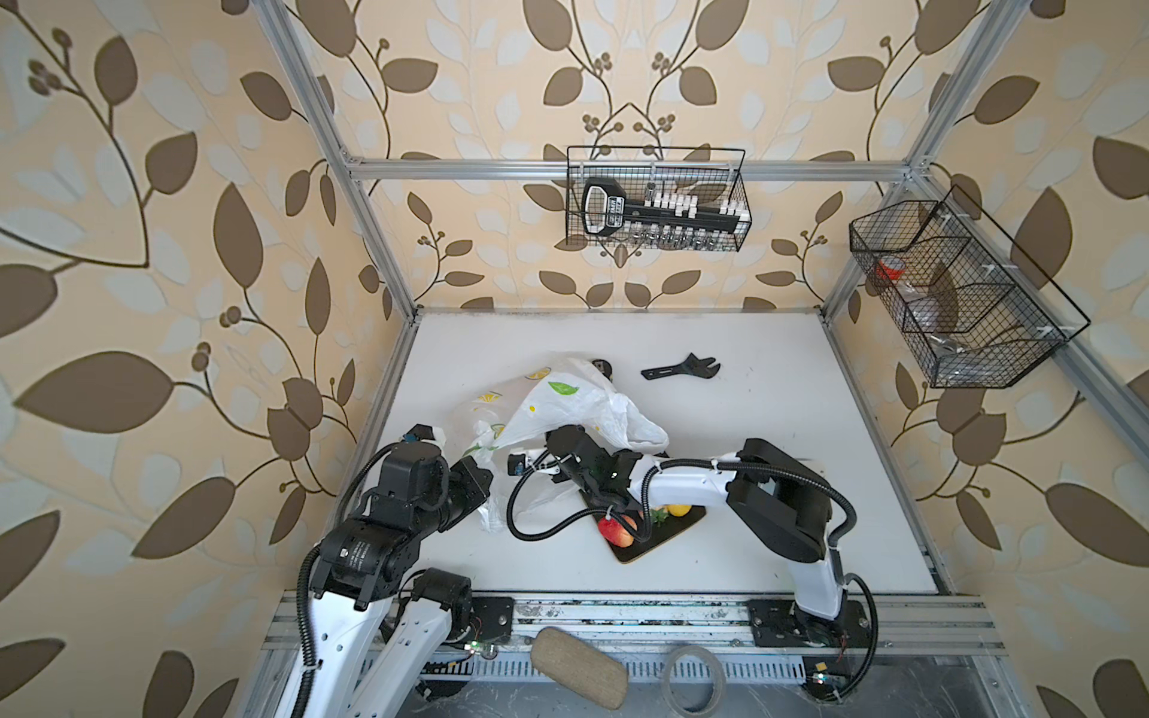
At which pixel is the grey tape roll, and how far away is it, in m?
(716, 669), 0.722 m
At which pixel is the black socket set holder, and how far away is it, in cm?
(607, 207), 85.6 cm
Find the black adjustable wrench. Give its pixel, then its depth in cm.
(705, 368), 109.5 cm
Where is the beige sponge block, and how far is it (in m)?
(565, 658), 0.689 m
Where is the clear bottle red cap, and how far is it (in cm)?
(942, 346), 73.3 cm
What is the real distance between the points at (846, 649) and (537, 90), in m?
1.124
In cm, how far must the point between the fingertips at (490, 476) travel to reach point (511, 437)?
7.6
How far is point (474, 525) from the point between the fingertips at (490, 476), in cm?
8.3
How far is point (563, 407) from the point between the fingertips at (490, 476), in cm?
19.5
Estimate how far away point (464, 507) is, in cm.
60.0
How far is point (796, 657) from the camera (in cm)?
72.2
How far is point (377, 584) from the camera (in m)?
0.434
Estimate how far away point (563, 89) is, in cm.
83.3
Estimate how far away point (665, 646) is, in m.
0.741
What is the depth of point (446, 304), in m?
1.265
